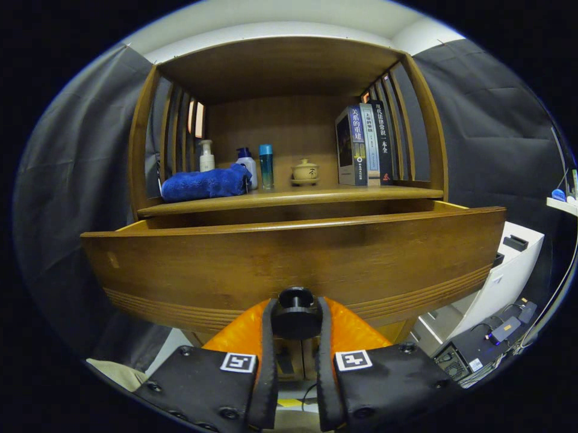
The point at (275, 96) appears at a camera distance of 23.3 inches.
In camera coordinates, the point at (444, 165) has a depth of 10.5 inches.
In camera coordinates, the point at (137, 153) has a depth of 10.6 inches.
Depth-wise, of the point at (385, 106) and the point at (453, 138), the nearer is the point at (385, 106).
Measured from the camera, the point at (342, 296) is 6.2 inches away.
